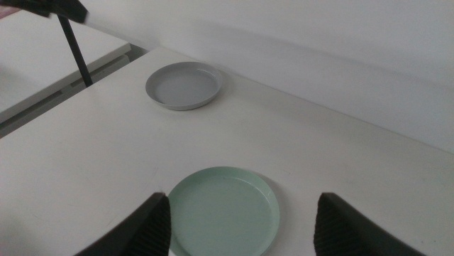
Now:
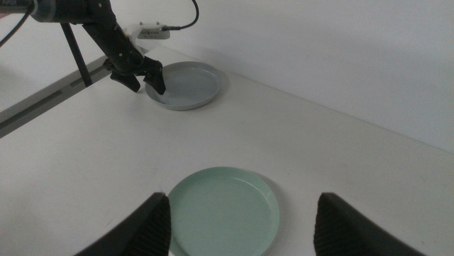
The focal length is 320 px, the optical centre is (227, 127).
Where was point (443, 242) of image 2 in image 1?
[442, 241]
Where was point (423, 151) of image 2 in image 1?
[422, 150]
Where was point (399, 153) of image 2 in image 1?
[399, 153]
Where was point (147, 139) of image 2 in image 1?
[148, 139]
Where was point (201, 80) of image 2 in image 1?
[201, 80]
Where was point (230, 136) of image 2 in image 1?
[231, 136]
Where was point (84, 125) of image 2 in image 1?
[85, 125]
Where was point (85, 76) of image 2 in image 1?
[85, 76]
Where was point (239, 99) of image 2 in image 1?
[239, 99]
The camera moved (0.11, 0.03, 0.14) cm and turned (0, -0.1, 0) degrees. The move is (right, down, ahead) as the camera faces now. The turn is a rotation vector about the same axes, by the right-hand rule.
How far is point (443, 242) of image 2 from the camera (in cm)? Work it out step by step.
Same point in image 1: (442, 241)
Lens distortion: small
Without the rotation = (442, 241) rotated by (0, 0.1, 0) degrees = (443, 241)
Shift in y = 241 − 242 = -1 px, too small to triangulate
Depth by eye ≈ 47.1 cm
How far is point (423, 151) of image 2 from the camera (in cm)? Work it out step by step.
Same point in image 1: (422, 150)
Lens distortion: small
Without the rotation = (422, 150) rotated by (0, 0.1, 0) degrees = (423, 150)
Shift in y = 150 − 151 = -1 px, too small to triangulate
Depth by eye ≈ 59.6 cm
